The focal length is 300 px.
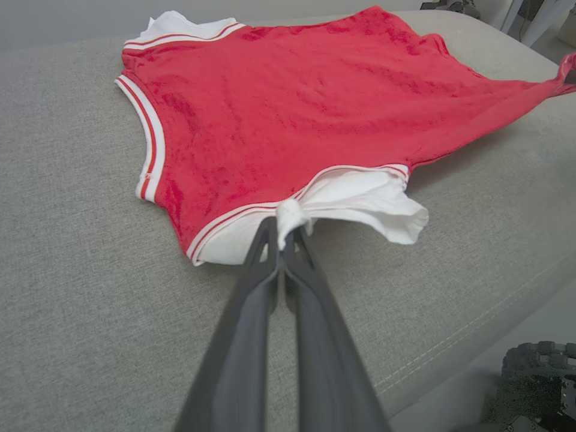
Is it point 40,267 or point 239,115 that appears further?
point 239,115

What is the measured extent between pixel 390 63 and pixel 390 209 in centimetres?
30.4

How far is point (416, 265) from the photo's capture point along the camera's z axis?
0.784 feet

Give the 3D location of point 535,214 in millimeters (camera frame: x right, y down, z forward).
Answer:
(243, -2, 296)

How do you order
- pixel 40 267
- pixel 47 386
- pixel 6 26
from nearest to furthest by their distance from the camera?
pixel 47 386
pixel 40 267
pixel 6 26

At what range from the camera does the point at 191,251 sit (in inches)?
7.39

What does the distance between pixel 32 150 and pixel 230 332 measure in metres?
0.270

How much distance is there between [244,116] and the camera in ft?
0.907

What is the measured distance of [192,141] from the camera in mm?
250

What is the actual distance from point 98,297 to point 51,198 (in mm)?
89

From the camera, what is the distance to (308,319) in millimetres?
68

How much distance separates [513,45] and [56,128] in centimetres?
70.9

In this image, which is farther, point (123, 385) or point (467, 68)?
point (467, 68)

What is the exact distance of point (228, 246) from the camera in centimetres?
17.5

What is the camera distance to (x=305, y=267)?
0.080 m

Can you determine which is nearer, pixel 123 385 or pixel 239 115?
pixel 123 385

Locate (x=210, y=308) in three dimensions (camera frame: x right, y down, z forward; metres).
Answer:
(-0.051, 0.061, 0.192)

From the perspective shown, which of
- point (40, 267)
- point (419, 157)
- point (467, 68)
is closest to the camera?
point (40, 267)

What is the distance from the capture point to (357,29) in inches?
16.81

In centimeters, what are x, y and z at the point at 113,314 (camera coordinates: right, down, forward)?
(-11.0, 6.2, 17.7)

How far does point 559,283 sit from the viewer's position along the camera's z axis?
28.9 cm

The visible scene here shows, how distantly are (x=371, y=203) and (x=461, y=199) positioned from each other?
0.175m
